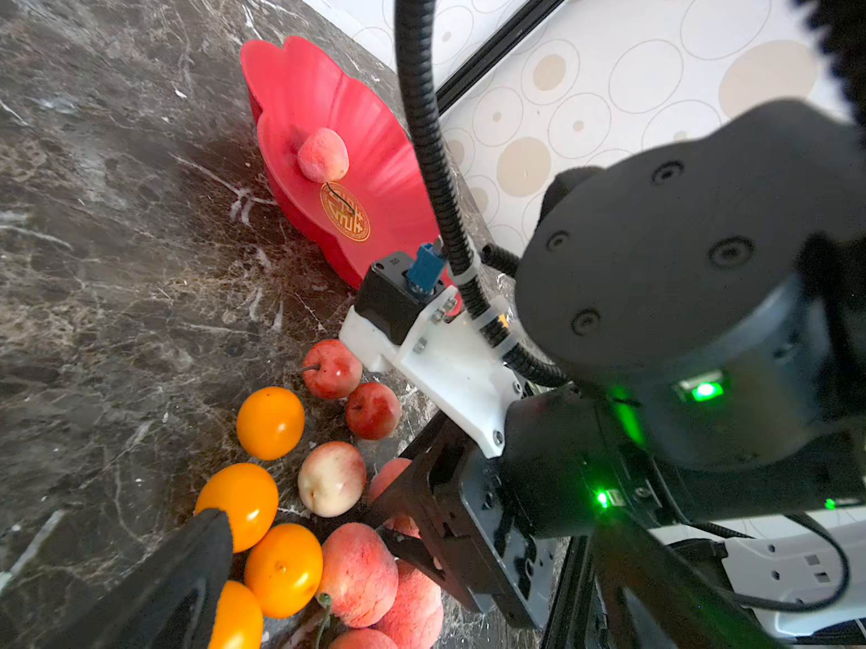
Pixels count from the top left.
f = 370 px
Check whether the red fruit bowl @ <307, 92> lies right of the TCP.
no

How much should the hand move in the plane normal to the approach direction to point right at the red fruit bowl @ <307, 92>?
left 91 mm, then up 103 mm

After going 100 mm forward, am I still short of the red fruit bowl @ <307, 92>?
yes

